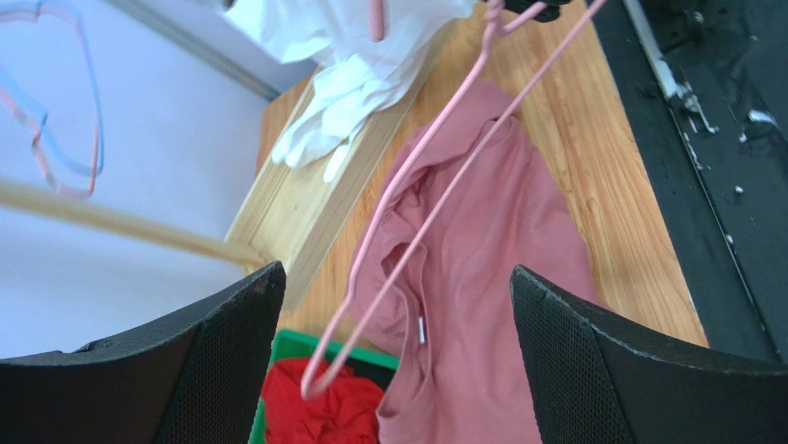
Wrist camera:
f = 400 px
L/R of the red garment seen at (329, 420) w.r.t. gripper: Left
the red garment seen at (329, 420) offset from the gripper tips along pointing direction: 4.5 cm
